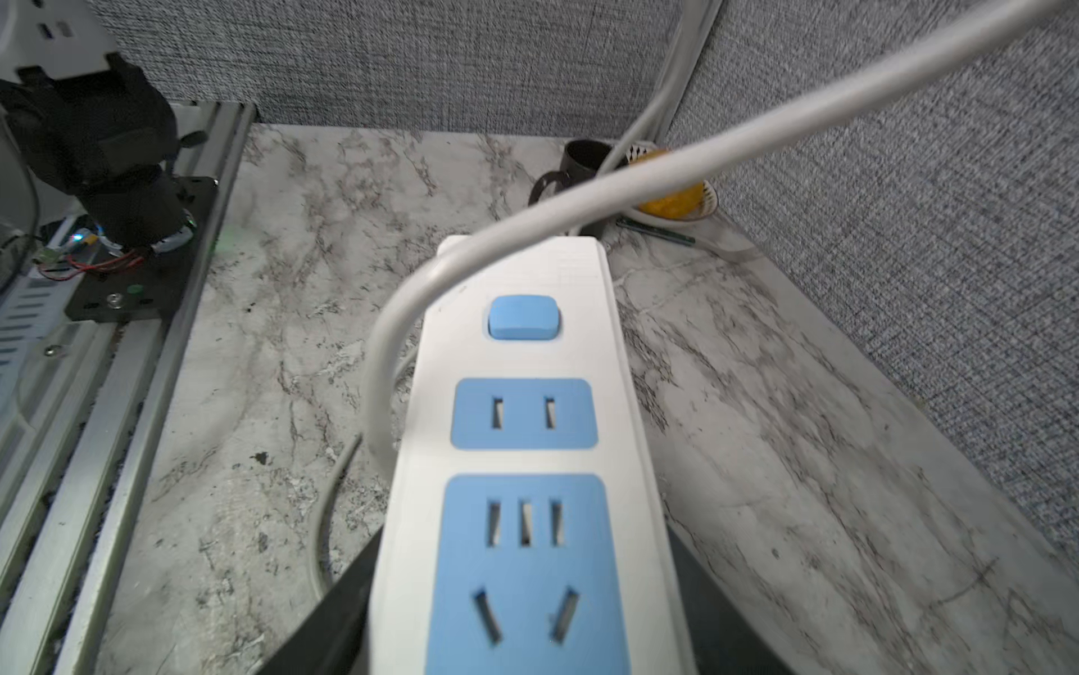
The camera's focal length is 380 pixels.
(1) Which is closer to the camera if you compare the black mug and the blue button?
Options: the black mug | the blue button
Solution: the blue button
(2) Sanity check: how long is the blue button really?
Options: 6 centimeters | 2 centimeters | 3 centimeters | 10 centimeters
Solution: 2 centimeters
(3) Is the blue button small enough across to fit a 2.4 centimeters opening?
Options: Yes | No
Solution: Yes
